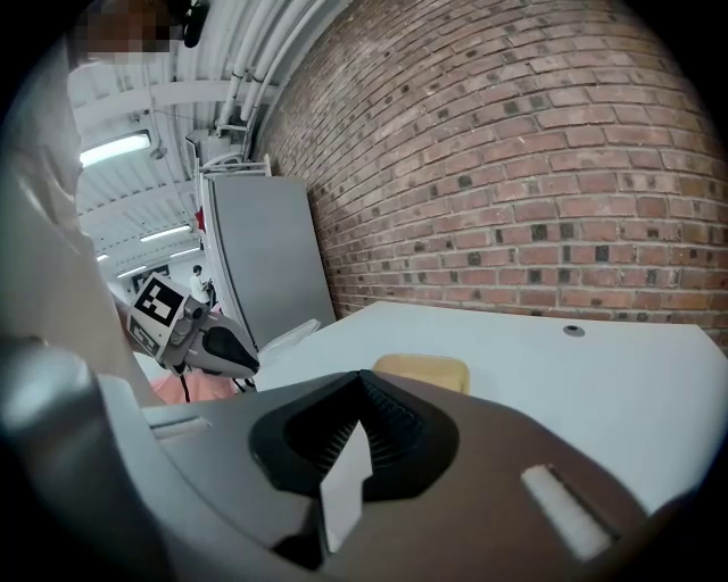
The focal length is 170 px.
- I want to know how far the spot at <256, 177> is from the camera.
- 28 in.
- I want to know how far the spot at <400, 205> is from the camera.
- 23 in.
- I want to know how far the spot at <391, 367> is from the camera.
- 13 in.
